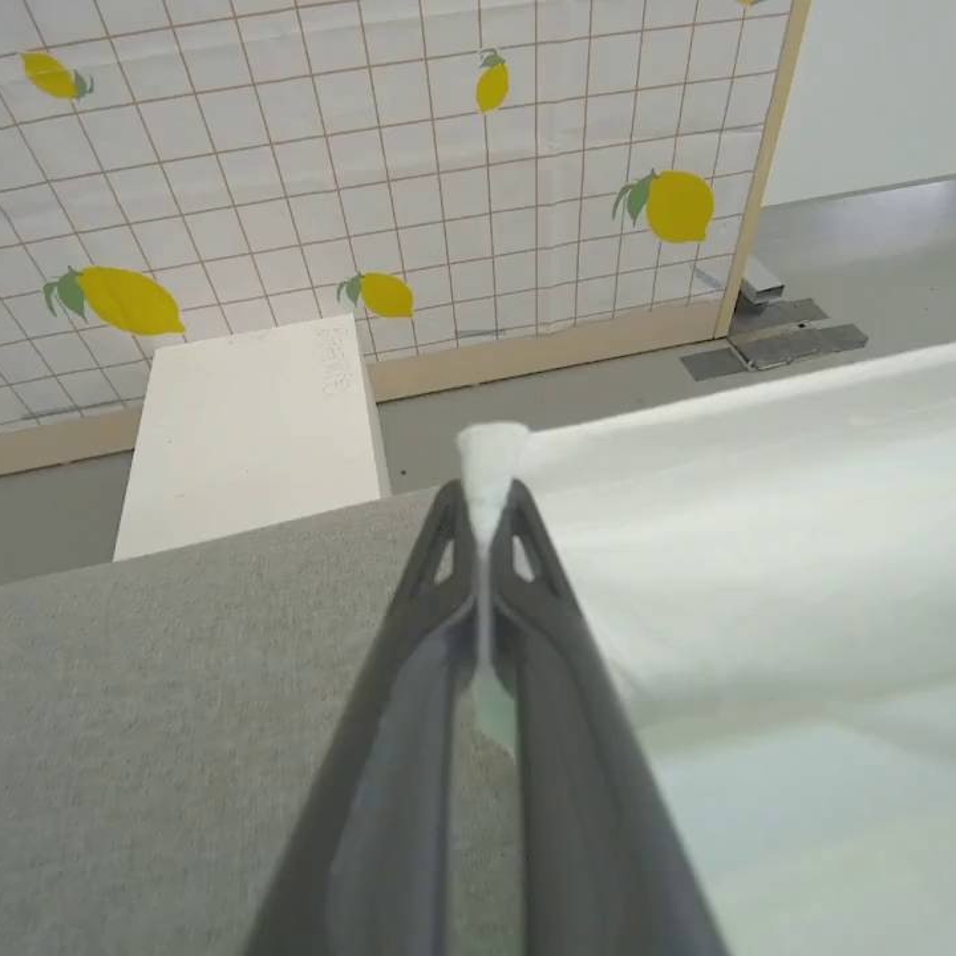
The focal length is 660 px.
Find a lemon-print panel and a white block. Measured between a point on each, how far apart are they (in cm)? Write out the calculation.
Lemon-print panel: at (142, 199), depth ≈ 60.5 cm
White block: at (255, 440), depth ≈ 61.8 cm
Offset in the image plane ≈ 24.6 cm
Depth offset = 61.8 − 60.5 = 1.3 cm
Straight-line distance = √(offset in the image plane² + depth offset²) = √(24.6² + 1.3²) = 24.6 cm
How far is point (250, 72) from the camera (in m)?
0.549
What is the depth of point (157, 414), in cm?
65.8
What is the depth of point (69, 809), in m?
0.195
